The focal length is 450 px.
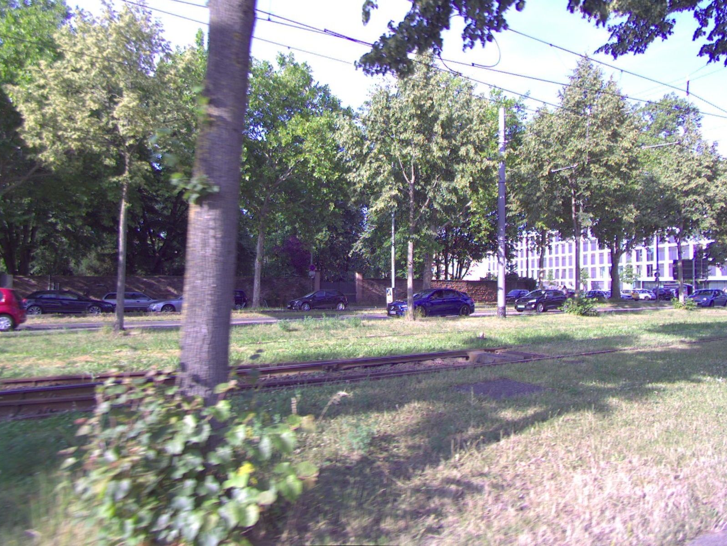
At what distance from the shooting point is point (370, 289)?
43607 mm

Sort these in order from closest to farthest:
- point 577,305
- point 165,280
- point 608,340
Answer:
point 608,340, point 577,305, point 165,280

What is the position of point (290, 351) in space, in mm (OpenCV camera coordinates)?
(-1359, 1393, 8287)

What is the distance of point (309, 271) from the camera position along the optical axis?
40276mm

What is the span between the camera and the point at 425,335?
11371 mm

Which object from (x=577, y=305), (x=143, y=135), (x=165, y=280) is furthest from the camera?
(x=165, y=280)

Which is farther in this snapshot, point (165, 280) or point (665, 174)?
point (165, 280)

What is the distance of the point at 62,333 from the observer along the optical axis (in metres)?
10.9

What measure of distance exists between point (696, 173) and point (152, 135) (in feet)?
104

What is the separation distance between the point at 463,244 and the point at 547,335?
3803 centimetres

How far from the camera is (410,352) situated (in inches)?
354

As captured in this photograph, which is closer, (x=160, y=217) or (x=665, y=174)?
(x=665, y=174)

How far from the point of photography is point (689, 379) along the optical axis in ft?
21.9

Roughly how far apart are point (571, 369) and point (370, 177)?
10.8 meters

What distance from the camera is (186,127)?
7.77 ft

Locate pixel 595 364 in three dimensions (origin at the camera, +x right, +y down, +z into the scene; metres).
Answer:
(3.89, 1.48, 7.61)

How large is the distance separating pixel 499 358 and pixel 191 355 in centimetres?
546

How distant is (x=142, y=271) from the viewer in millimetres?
35303

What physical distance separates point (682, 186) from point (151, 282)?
125 feet

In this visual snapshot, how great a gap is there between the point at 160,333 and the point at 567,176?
19209 mm

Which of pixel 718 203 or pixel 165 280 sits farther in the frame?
pixel 165 280

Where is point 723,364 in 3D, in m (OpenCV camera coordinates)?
(6.22, 1.52, 7.88)

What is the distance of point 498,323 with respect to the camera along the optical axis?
14.7 m
